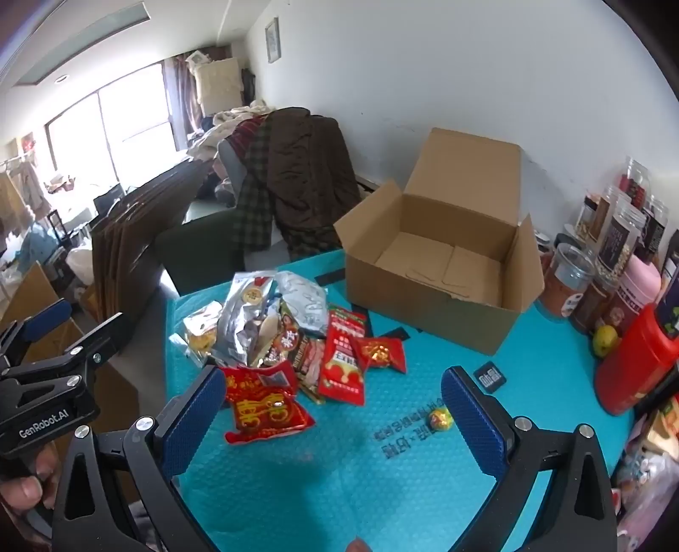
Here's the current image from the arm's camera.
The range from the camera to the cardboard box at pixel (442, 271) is 42.7 centimeters.
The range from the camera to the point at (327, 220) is 93.3 centimeters.
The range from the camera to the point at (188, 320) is 31.9 centimeters.
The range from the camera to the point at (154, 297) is 150.2 centimeters.
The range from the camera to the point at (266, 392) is 25.5 centimeters.
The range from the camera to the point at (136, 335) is 126.5 centimeters.
